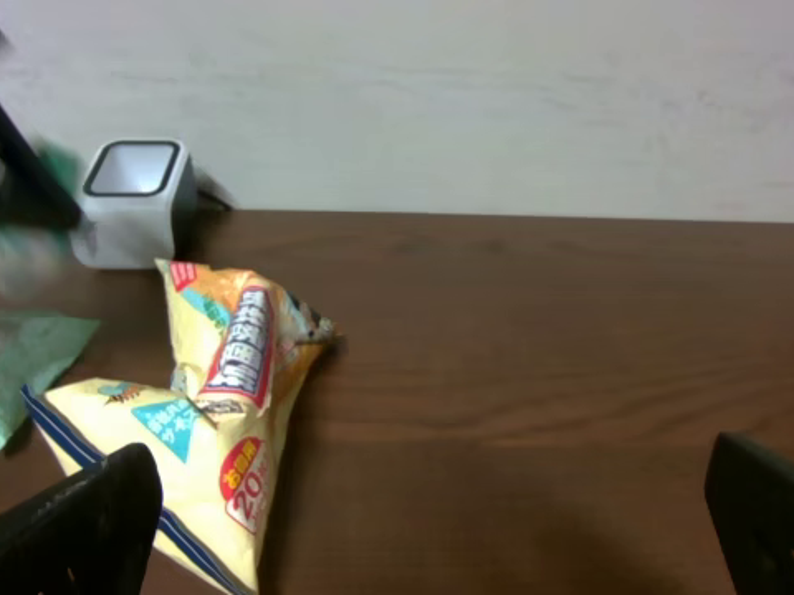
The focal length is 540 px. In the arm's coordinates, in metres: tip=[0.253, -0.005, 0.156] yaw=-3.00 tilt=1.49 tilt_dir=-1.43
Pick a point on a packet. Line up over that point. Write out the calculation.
Packet: at (19, 347)
Spot straight below the gripper: below the picture
Gap right in the picture: about -0.249 m
Gap up in the picture: about 0.202 m
Picture right, in the arm's axes = (cos(yaw), sin(yaw)) = (cos(-3.00), sin(-3.00)) = (-0.990, -0.141)
Picture up, in the arm's axes = (-sin(yaw), cos(yaw)) = (0.141, -0.990)
Move = gap right * picture right + gap up * picture up = -0.249 * (-0.990, -0.141) + 0.202 * (0.141, -0.990) = (0.275, -0.165) m
New position = tip + move = (0.253, -0.005) + (0.275, -0.165) = (0.528, -0.170) m
Length of the move = sqrt(0.275^2 + (-0.165)^2) = 0.321 m
Lined up before the move (within 0.02 m)? 0.321 >= 0.02, so no
